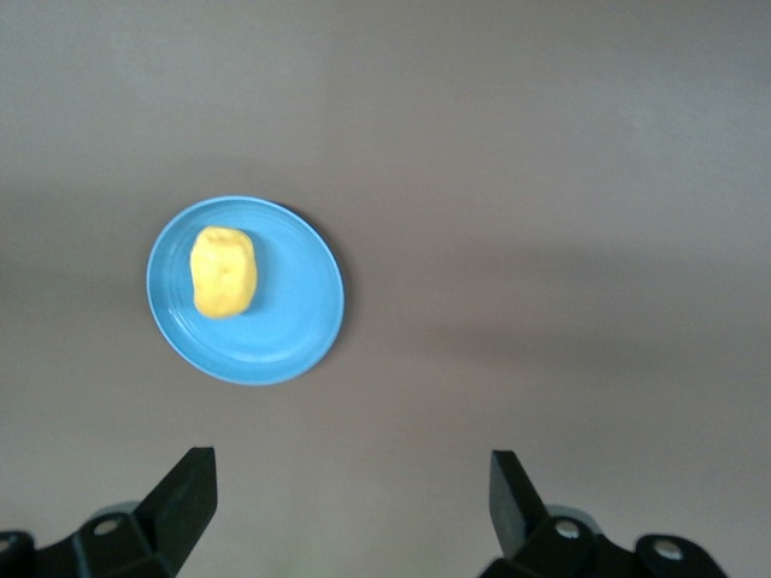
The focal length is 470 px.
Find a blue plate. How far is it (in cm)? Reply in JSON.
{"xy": [263, 346], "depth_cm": 50.2}
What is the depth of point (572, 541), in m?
0.100
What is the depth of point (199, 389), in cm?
52.3
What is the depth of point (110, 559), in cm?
9.6
